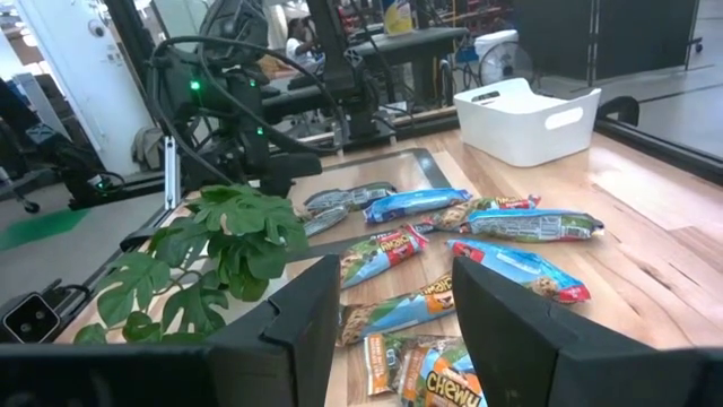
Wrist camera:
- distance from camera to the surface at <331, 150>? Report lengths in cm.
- About 71.5 centimetres.
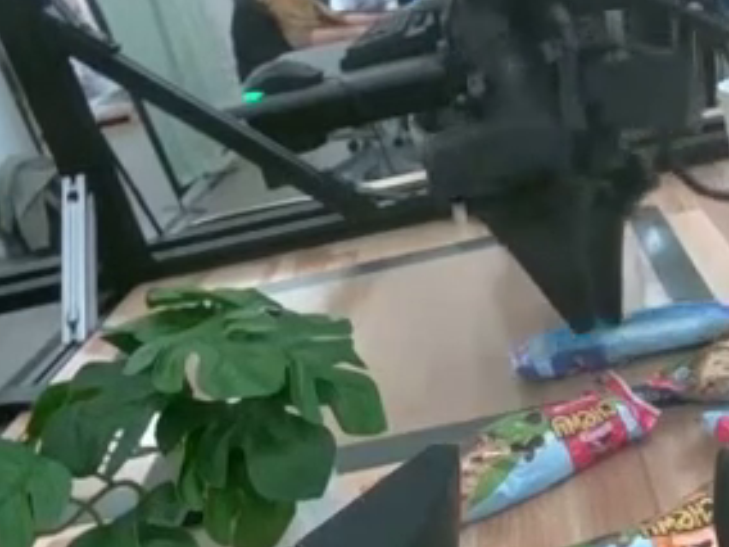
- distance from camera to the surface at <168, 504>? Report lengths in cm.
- About 26.2 centimetres.
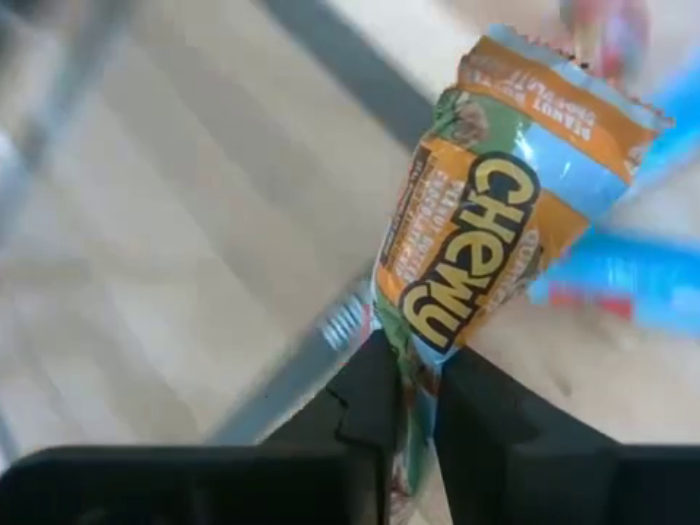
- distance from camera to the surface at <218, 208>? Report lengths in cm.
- About 27.8 centimetres.
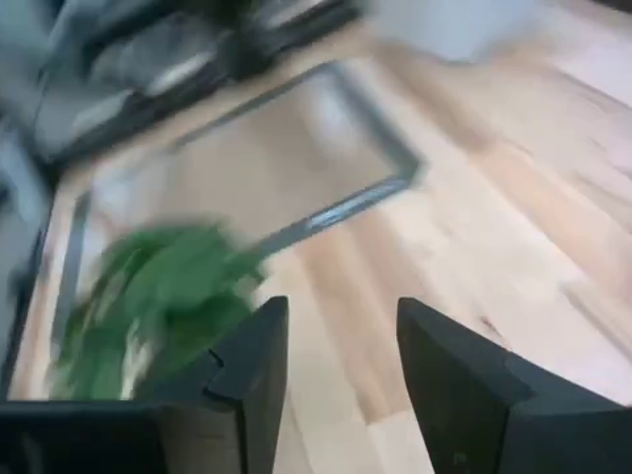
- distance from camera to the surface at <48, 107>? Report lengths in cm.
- About 64.1 centimetres.
